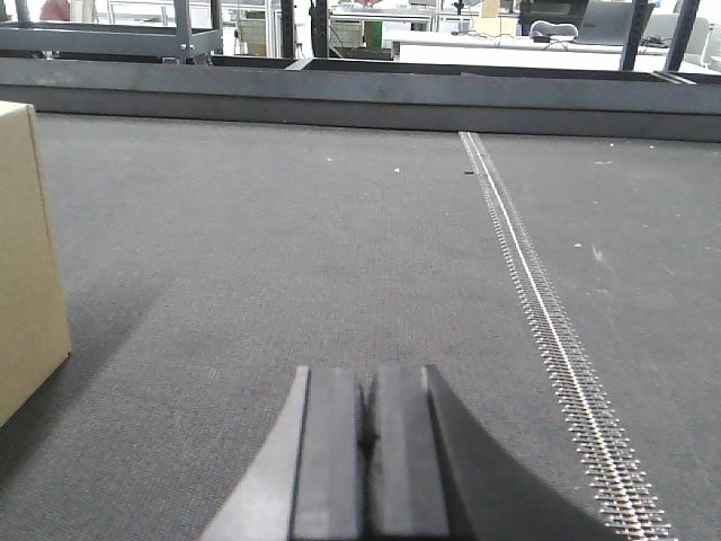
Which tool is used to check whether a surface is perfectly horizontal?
A spirit level

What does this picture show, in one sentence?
It shows a gripper's view over a dark conveyor-like surface with a metallic seam, a tan box at the left edge and a bright workspace in the background.

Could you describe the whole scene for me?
A dark, flat belt-like surface stretches away from the camera, with a stitched-looking metallic seam running along its right side and part of a tan box at the left edge. Grey gripper fingers reach in from the bottom centre. Beyond a dark metal rail at the far end, there is a bright, cluttered work area with tables and equipment.

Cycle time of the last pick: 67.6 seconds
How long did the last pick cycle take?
67.6 seconds

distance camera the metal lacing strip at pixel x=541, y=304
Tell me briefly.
It's about 413 mm away.

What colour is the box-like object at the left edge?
Tan

